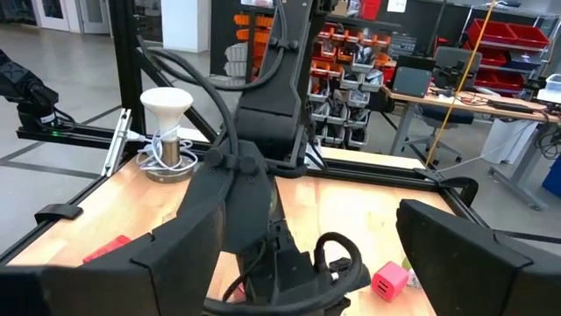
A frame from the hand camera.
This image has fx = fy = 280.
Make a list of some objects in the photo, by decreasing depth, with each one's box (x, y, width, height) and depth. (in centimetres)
red storage bin: [475, 69, 23, 19]; 424.1 cm
red storage bin: [463, 40, 45, 27]; 423.1 cm
red storage bin: [494, 72, 30, 18]; 422.5 cm
red storage bin: [467, 19, 50, 25]; 414.7 cm
red storage bin: [508, 24, 42, 24]; 414.0 cm
office chair: [404, 47, 78, 118]; 272.7 cm
red storage bin: [382, 67, 13, 17]; 215.8 cm
orange storage bin: [375, 53, 16, 14]; 209.2 cm
orange storage bin: [337, 47, 16, 16]; 203.1 cm
orange storage bin: [318, 24, 19, 15]; 198.4 cm
white funnel-shaped lamp: [140, 87, 54, 54]; 50.0 cm
wooden desk: [10, 161, 441, 155]; 49.3 cm
pink cube: [372, 262, 36, 40]; 37.5 cm

